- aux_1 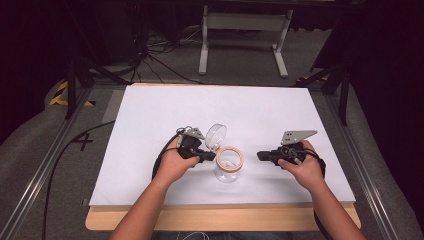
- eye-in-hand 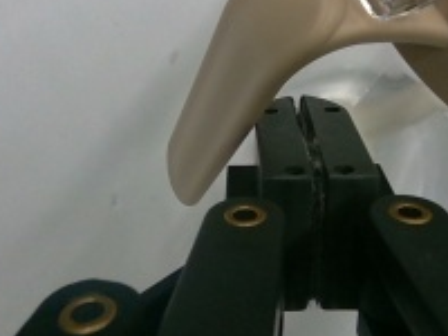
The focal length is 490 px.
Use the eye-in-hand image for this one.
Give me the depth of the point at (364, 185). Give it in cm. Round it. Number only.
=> 8
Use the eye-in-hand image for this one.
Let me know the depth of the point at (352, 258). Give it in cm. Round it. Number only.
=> 9
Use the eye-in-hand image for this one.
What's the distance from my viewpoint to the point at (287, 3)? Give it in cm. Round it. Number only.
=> 8
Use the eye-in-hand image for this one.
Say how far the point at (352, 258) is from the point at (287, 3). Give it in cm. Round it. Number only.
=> 5
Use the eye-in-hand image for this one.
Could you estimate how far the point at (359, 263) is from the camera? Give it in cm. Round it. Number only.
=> 8
